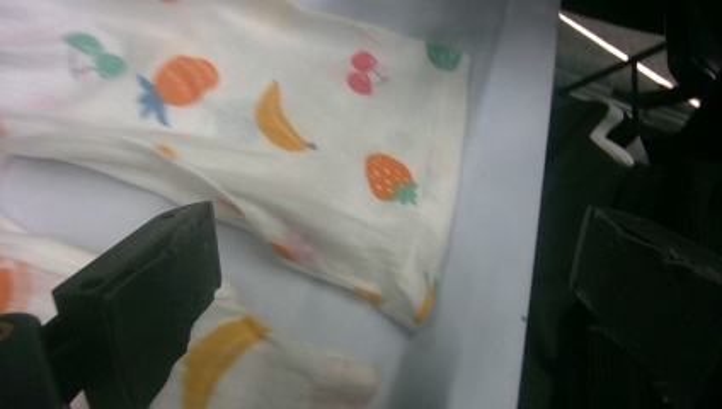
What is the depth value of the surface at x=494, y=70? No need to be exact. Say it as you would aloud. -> twenty-one centimetres
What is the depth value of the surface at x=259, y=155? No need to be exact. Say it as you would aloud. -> sixteen centimetres
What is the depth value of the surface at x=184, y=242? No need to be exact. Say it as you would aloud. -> seven centimetres
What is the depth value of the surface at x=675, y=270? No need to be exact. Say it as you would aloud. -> six centimetres
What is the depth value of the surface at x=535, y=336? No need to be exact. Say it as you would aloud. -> seventeen centimetres
